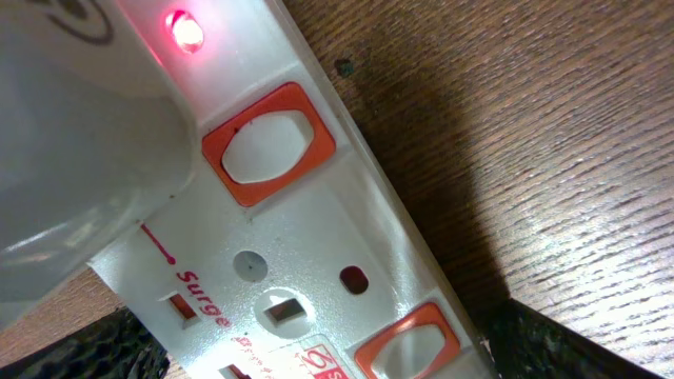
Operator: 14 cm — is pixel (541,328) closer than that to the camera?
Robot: yep
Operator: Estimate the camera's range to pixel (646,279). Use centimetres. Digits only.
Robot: 8
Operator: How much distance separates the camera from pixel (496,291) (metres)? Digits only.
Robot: 0.09
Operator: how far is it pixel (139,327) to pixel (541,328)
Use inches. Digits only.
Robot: 4
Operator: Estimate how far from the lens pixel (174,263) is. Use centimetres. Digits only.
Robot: 7
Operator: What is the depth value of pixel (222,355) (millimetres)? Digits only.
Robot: 80
